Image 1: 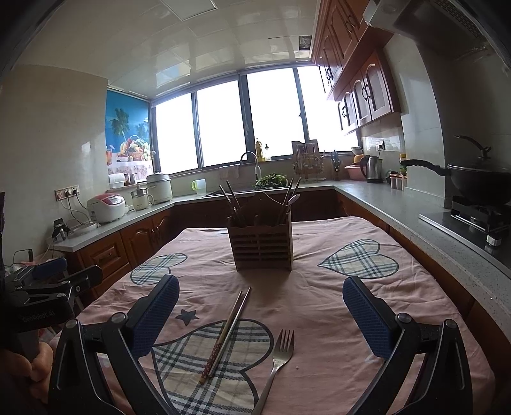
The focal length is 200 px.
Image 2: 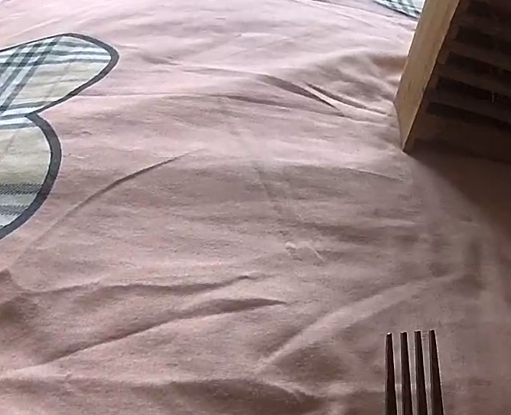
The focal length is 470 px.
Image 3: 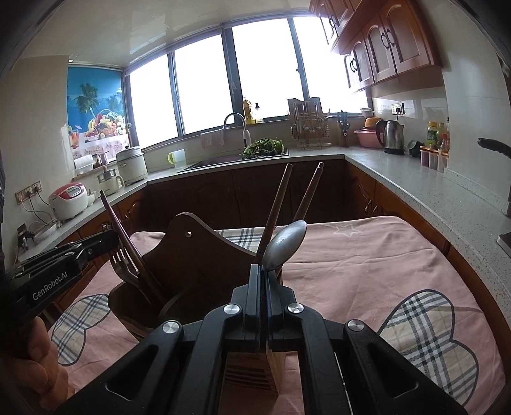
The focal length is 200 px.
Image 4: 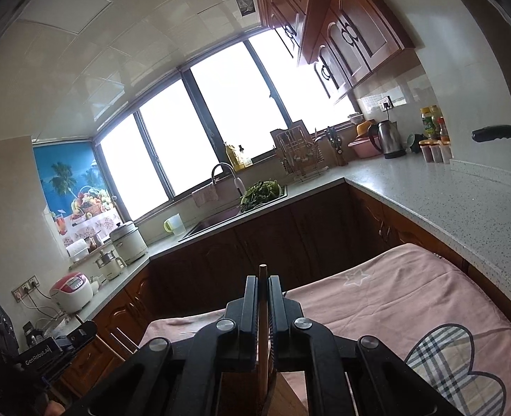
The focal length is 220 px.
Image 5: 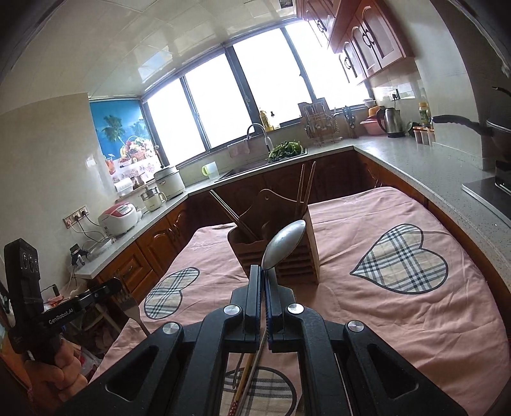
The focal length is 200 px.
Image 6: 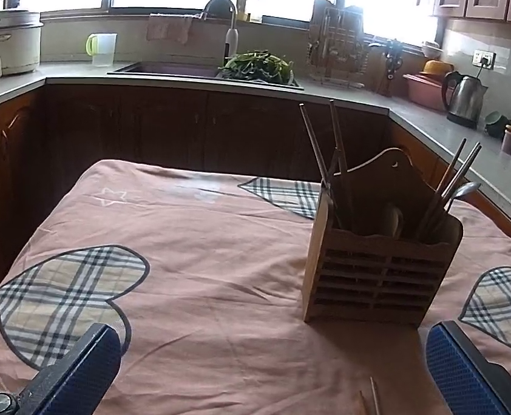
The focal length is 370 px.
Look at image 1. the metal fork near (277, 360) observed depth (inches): 8.4
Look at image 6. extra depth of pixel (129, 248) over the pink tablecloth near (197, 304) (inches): 2.8
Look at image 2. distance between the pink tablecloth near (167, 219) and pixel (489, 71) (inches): 6.7
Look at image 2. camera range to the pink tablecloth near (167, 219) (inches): 7.7
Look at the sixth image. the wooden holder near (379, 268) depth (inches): 13.9
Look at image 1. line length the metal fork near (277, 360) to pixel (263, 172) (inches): 76.2
